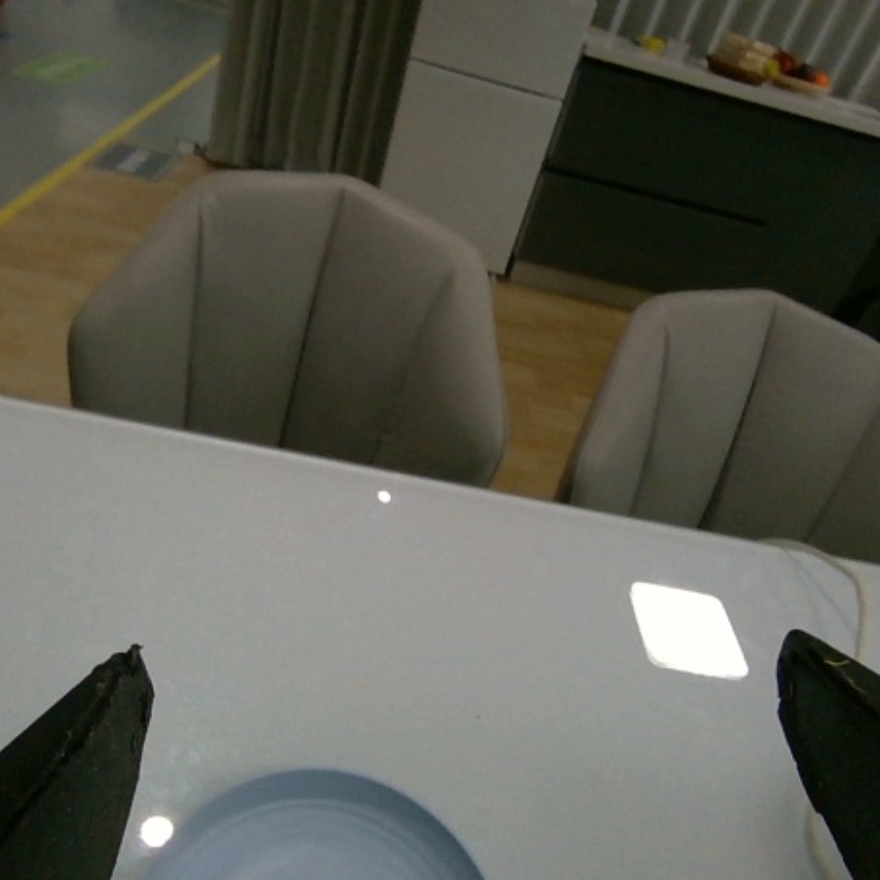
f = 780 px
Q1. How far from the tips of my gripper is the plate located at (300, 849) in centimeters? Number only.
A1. 38.5

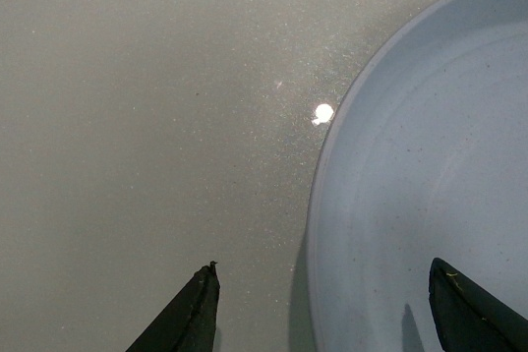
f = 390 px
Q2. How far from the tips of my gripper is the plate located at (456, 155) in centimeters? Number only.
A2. 6.8

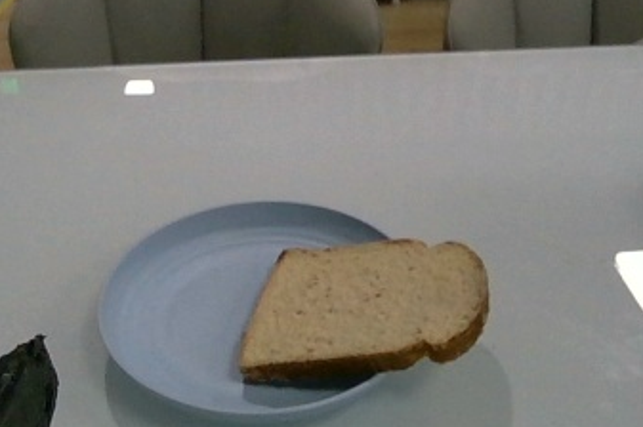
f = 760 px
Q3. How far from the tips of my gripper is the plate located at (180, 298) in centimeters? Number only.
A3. 41.0

